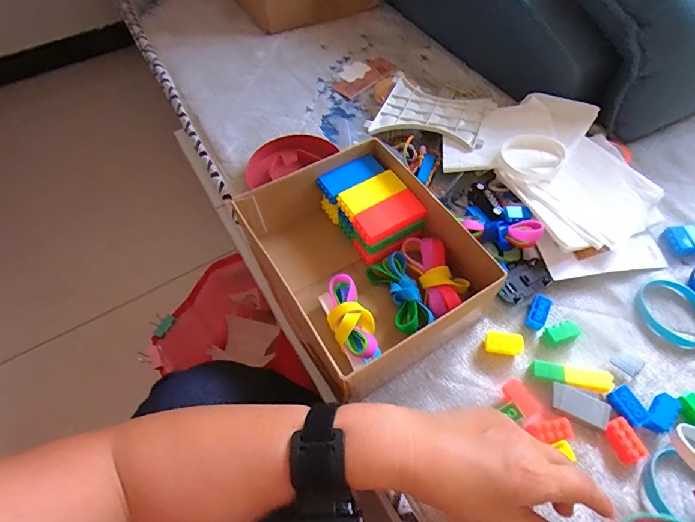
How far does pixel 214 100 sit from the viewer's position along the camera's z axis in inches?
24.93

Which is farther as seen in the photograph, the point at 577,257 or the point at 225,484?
the point at 577,257

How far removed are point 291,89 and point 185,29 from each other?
1.074 feet

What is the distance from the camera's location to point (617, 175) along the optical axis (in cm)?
46.4

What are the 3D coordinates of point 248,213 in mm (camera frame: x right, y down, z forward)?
(-100, -48, 433)

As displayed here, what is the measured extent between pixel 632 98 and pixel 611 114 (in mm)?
26

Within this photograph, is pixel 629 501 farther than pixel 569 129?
No

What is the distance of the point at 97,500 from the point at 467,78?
2.154ft

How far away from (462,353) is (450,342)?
1.5cm

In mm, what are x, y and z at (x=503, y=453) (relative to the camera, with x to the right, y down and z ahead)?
(101, 124, 268)

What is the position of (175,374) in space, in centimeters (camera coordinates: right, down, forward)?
(-15.7, 10.4, 39.3)

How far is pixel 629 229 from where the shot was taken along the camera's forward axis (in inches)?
17.56

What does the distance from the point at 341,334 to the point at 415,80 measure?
1.380ft

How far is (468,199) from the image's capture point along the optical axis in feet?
1.654

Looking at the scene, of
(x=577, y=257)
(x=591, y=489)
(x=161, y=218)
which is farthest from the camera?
(x=161, y=218)

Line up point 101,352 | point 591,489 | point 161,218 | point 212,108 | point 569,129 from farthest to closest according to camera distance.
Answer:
point 161,218
point 101,352
point 212,108
point 569,129
point 591,489

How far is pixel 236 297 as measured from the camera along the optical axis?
747 millimetres

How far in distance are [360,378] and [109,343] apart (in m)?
0.896

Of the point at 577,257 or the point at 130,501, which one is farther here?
the point at 577,257

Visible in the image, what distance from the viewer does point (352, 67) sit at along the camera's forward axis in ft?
2.166

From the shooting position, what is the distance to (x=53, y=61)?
1.439 metres

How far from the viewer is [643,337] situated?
0.401 meters

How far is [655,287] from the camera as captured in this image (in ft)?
1.389
